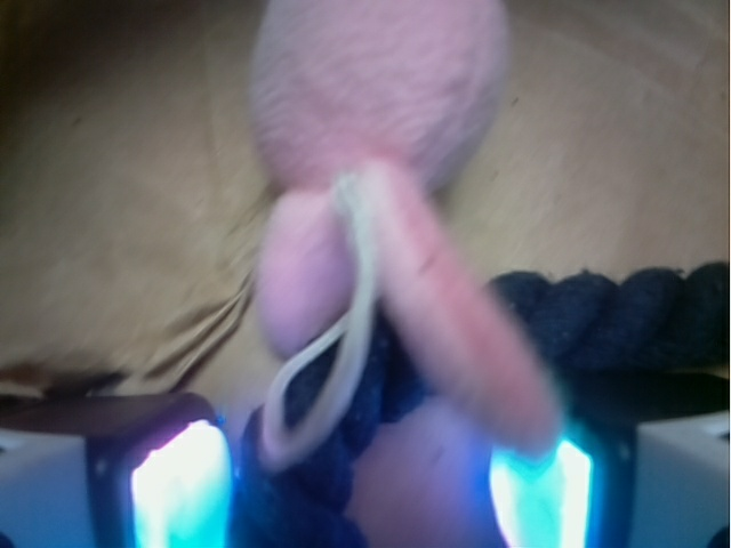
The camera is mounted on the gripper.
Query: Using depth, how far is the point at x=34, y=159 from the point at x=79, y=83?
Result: approximately 0.017 m
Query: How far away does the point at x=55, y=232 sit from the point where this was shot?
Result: approximately 0.059 m
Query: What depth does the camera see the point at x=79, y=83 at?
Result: approximately 0.067 m
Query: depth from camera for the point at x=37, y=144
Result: approximately 0.064 m
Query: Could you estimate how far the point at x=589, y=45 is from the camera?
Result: approximately 0.063 m
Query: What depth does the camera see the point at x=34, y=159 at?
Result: approximately 0.063 m
